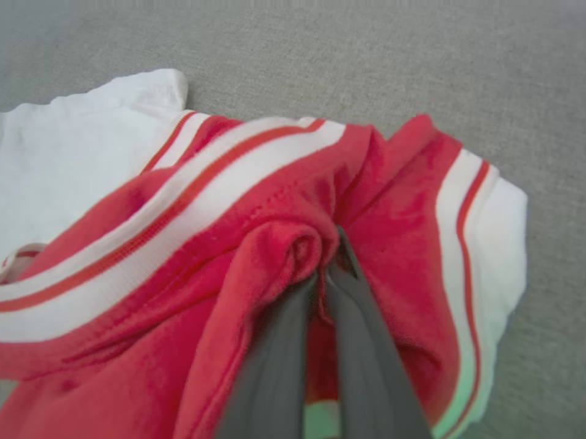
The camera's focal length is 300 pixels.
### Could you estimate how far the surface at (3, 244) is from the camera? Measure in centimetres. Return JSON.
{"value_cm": 16.5}

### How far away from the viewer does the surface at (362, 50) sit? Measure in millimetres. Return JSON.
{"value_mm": 166}

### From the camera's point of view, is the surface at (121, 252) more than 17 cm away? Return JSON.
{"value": false}

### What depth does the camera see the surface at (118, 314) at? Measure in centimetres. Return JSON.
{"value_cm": 8.9}

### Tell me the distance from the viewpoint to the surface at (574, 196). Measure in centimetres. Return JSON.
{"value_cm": 11.0}

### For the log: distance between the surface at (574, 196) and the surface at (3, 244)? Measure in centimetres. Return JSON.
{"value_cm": 27.7}

